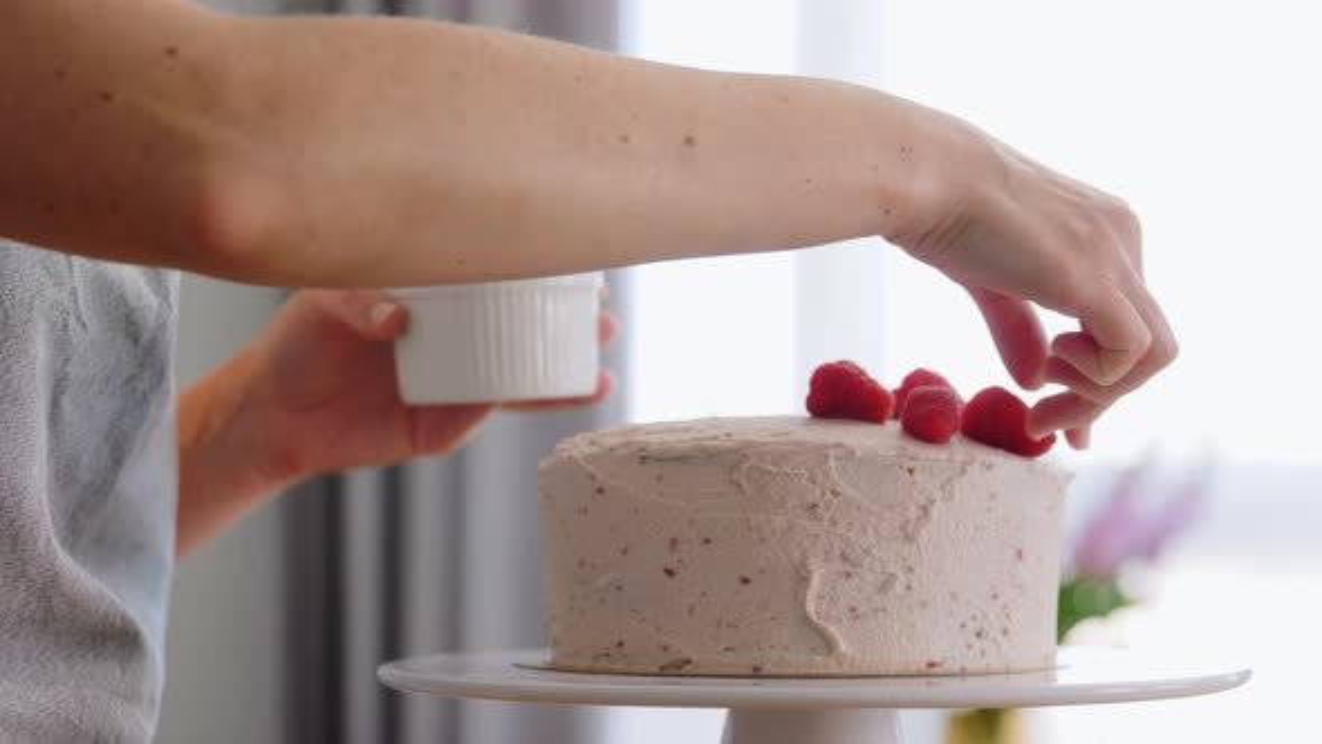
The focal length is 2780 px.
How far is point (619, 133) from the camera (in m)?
0.720
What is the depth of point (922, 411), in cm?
95.2
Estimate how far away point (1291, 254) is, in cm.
145.4
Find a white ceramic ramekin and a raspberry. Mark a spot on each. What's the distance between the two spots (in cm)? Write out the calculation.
White ceramic ramekin: pixel (500, 341), depth: about 103.8 cm
Raspberry: pixel (1002, 422), depth: about 97.1 cm
Gap across the image: about 18.2 cm
Depth gap = 103.8 - 97.1 = 6.7 cm
Distance = sqrt(gap across the image^2 + depth gap^2) = sqrt(18.2^2 + 6.7^2) = 19.4 cm
